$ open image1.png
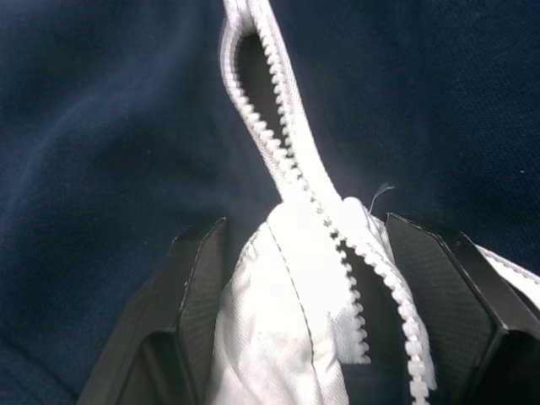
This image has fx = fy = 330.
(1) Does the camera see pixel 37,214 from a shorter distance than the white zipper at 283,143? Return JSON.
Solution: {"result": true}
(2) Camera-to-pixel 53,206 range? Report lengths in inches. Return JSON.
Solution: {"result_in": 3.4}
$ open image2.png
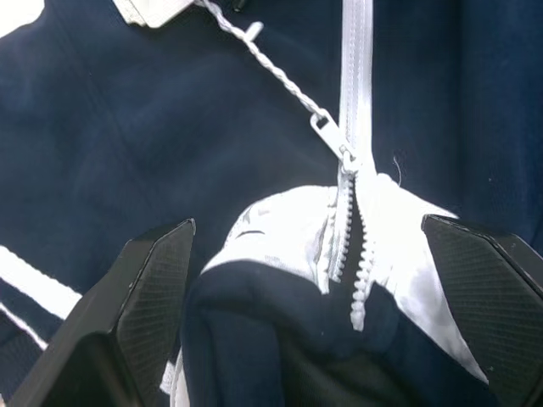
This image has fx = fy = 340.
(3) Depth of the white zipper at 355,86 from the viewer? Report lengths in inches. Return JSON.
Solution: {"result_in": 5.2}
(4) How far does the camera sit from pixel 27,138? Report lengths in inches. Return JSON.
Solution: {"result_in": 5.4}
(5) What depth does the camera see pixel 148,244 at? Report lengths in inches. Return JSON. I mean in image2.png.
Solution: {"result_in": 2.9}
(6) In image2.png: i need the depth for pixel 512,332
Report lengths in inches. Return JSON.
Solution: {"result_in": 2.6}
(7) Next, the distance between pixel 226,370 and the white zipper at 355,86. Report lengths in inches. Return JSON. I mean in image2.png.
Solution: {"result_in": 4.3}
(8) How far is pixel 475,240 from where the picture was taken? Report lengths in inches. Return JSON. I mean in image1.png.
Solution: {"result_in": 3.5}
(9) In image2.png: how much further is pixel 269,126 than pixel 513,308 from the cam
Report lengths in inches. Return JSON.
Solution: {"result_in": 2.6}
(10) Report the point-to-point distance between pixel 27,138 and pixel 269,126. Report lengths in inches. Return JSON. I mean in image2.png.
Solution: {"result_in": 4.0}
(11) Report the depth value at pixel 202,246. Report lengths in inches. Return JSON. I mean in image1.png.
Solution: {"result_in": 3.0}
